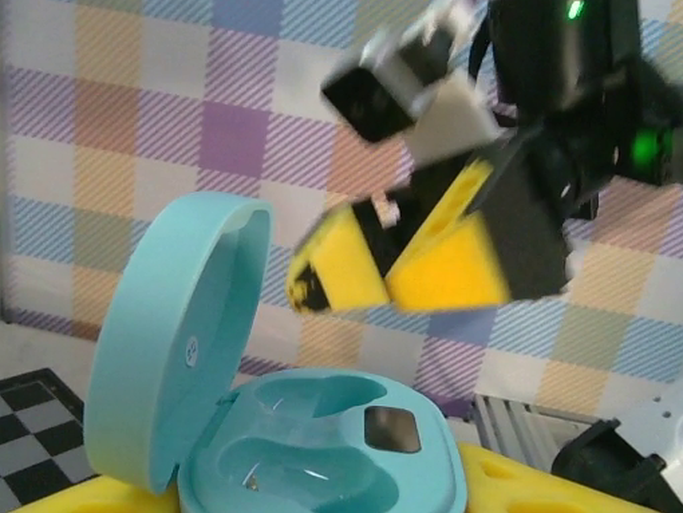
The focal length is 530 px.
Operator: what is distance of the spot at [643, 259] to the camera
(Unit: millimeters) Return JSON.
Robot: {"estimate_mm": 700}
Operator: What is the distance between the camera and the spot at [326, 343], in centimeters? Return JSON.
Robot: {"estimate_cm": 76.4}
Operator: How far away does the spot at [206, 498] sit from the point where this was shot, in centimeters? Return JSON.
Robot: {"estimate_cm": 6.0}
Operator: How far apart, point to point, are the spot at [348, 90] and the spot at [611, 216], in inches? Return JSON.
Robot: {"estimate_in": 21.9}
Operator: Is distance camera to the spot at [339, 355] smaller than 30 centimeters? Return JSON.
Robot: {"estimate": false}
